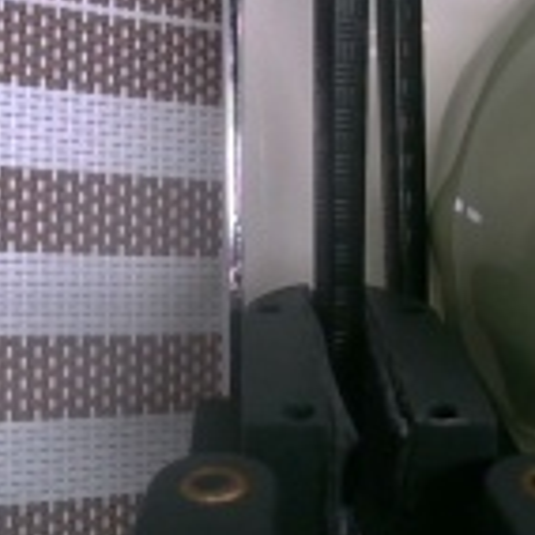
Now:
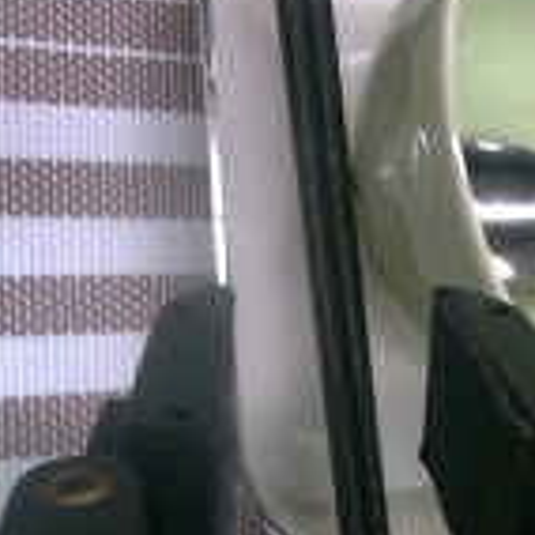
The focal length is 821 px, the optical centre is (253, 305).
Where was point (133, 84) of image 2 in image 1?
[130, 60]
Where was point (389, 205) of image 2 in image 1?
[508, 296]
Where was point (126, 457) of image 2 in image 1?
on the gripper
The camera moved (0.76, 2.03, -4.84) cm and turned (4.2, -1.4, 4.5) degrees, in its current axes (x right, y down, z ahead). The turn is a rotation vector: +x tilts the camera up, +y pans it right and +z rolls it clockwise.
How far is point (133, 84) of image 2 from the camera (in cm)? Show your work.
Match in image 1: (130, 60)
Lens distortion: small
Corrected for the turn = (130, 60) rotated by (-4.2, 1.4, -4.5) degrees = (136, 134)
Parallax in y = 134 - 84 = 50 px
Pixels from centre = 134 - 305 = -171 px
Depth = (focal length × move down - pixels from centre × move ahead) / parallax = (821 × 2.03 - (-171) × (-4.84)) / 50 = (1666.63 - 827.64) / 50 = 838.99 / 50 = 16.8 cm
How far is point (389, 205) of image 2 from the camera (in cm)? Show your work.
Match in image 1: (508, 296)
Lens distortion: small
Corrected for the turn = (508, 296) rotated by (-4.2, 1.4, -4.5) degrees = (531, 335)
Parallax in x = 531 - 389 = 142 px
Pixels from centre = 531 - 253 = 278 px
Depth = (focal length × move right - pixels from centre × move ahead) / parallax = (821 × 0.76 - 278 × (-4.84)) / 142 = (623.96 - (-1345.52)) / 142 = 1969.48 / 142 = 13.9 cm
